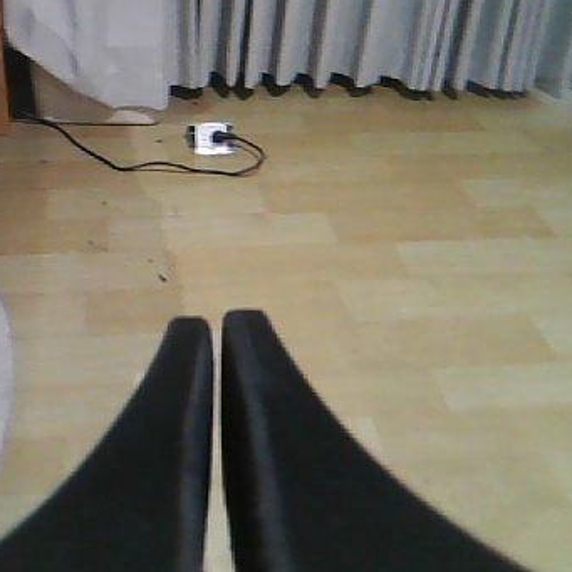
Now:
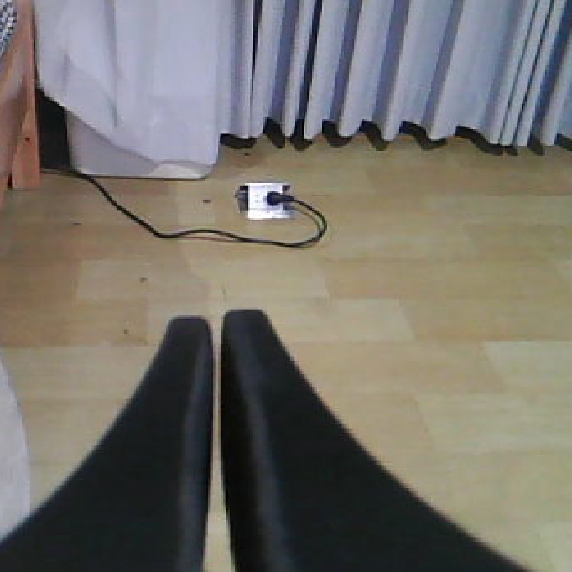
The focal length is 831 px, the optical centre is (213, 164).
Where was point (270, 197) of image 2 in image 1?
[215, 135]
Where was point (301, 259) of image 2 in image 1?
[242, 184]
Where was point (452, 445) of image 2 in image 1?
[365, 316]
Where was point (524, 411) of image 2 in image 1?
[426, 291]
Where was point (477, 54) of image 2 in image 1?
[394, 9]
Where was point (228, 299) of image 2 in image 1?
[180, 217]
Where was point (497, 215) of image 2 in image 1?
[413, 147]
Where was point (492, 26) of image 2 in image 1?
out of view
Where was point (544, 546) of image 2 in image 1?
[436, 382]
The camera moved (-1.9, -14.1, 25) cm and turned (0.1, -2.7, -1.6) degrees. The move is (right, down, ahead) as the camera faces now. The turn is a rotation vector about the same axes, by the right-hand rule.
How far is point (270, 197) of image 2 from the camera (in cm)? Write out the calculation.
Same point in image 1: (215, 135)
Lens distortion: small
Corrected for the turn = (215, 135) rotated by (-0.1, 2.7, 1.6) degrees = (255, 137)
Disparity in y = 137 - 197 = -60 px
Pixels from centre = 137 - 164 = -27 px
Depth = (focal length · move down - pixels from centre · move ahead) / disparity = (831 · (-14.1) - (-27) · 25) / (-60) = (-11717.1 - (-675)) / (-60) = -11042.1 / (-60) = 184.0 cm
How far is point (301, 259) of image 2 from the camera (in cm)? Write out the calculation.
Same point in image 1: (242, 184)
Lens distortion: small
Corrected for the turn = (242, 184) rotated by (-0.1, 2.7, 1.6) degrees = (281, 187)
Disparity in y = 187 - 259 = -72 px
Pixels from centre = 187 - 164 = 23 px
Depth = (focal length · move down - pixels from centre · move ahead) / disparity = (831 · (-14.1) - 23 · 25) / (-72) = (-11717.1 - 575) / (-72) = -12292.1 / (-72) = 170.7 cm
